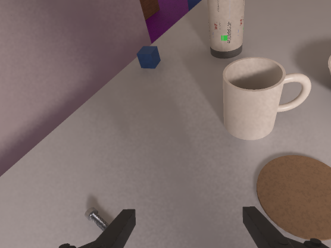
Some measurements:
Suppose you drive the end effector forward by 100 millimeters. Would you still come up short of the bolt?

nope

The coaster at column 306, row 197: nearer than 100 millimeters to the end effector's fingertips?

nope

how far till the fingertips are even with the mug
I need it in mm. Roughly is fine.

80

Say whether the bottle is less than 200 millimeters from the pincer tips.

nope

do i go right to grab the block?

nope

Which vertical way does the arm shift, in its camera's picture, to aim straight at the bolt?

down

How far do I shift left or right to line up with the bolt? I need it in mm. Roughly is fine. Count right as positive.

-97

Estimate how far the mug sits to the left or right of the gripper tips. I need it in mm. Roughly is fine. Use signs: + is right.

75

